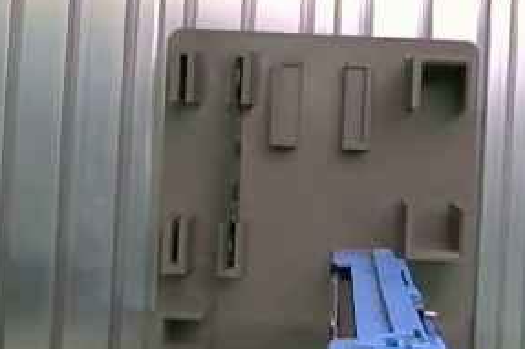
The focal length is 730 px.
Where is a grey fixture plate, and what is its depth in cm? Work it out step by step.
Location: (306, 198)
Edges: (160, 191), (478, 210)
Size in pixels = √((478 - 160)² + (210 - 191)²) = 319 px
Actual size ≈ 21.1 cm
Distance = focal length · actual size / size in pixels = 730 · 21.1 / 319 = 48.3 cm
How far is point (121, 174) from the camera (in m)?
0.489
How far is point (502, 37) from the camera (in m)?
0.489
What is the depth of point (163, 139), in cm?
48.1
